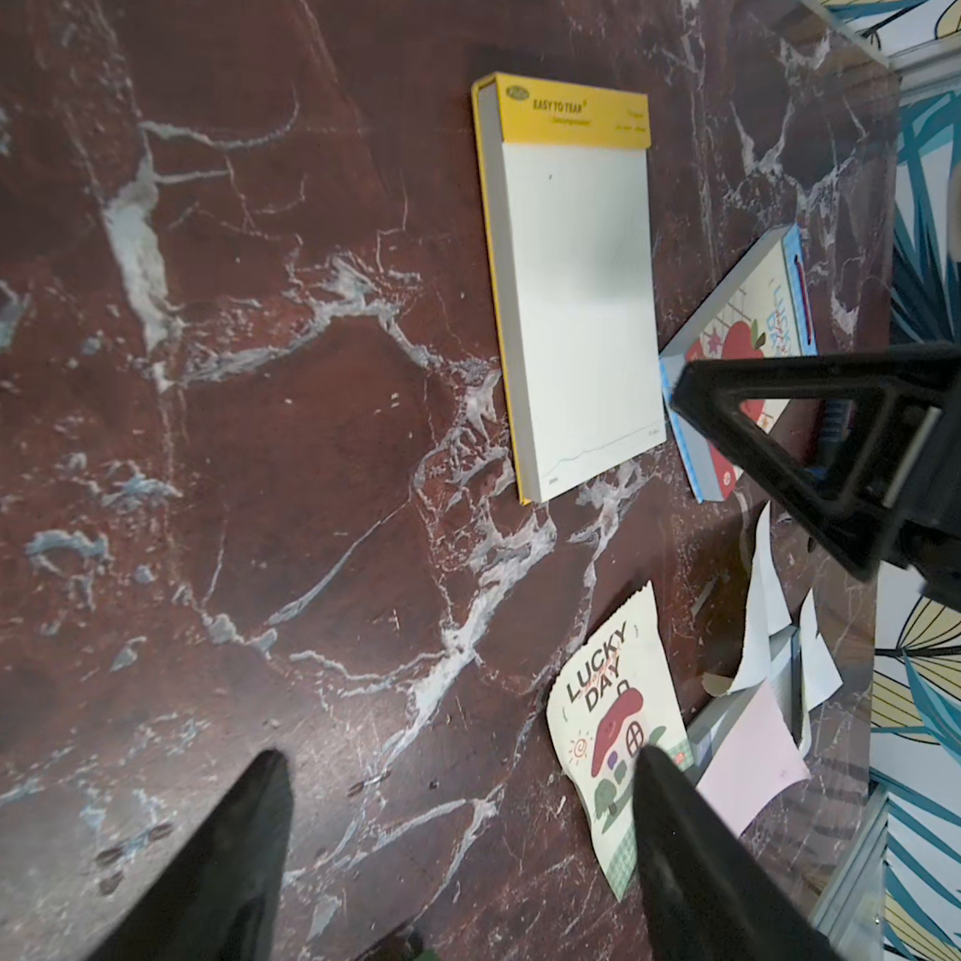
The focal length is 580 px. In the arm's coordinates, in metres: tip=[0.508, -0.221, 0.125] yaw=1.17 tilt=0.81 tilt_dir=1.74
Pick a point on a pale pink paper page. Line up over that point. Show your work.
Pale pink paper page: at (759, 763)
Where the gripper would land: (237, 612)
Offset right in the picture ≈ 0.324 m
Offset up in the picture ≈ -0.163 m
Picture right, in the arm's axes = (cos(yaw), sin(yaw)) = (cos(1.17), sin(1.17)) = (0.390, 0.921)
Picture up, in the arm's axes = (-sin(yaw), cos(yaw)) = (-0.921, 0.390)
Move = offset right × picture right + offset up × picture up = 0.324 × (0.390, 0.921) + (-0.163) × (-0.921, 0.390) = (0.276, 0.235) m
Target = tip + move = (0.508, -0.221) + (0.276, 0.235) = (0.784, 0.014) m
Length of the move = √(0.276² + 0.235²) = 0.362 m
Lined up already (within 0.02 m)? 0.362 ≥ 0.02, so no
